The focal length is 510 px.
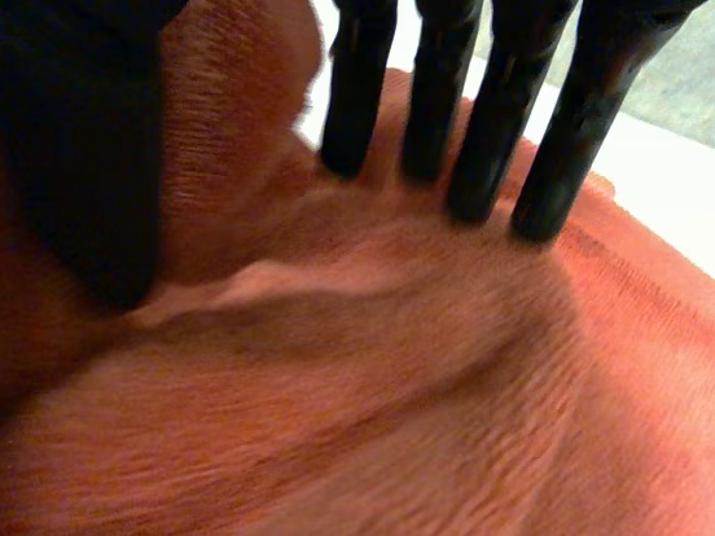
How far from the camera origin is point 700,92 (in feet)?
1.74

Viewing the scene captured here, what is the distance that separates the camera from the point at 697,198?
0.35 metres

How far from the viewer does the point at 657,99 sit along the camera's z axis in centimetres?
56.8

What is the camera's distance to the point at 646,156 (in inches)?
16.86

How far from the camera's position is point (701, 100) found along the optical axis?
1.742ft
